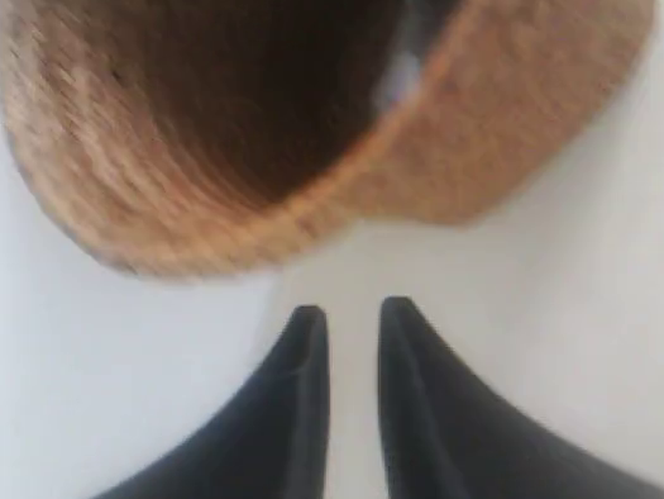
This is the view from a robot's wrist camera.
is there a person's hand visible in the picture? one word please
no
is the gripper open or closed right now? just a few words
slightly open
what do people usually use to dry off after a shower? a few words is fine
a bath towel
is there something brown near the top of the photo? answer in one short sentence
yes, there's a brown rounded container up there.
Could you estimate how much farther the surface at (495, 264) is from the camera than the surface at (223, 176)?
It's 2.3 in farther away.
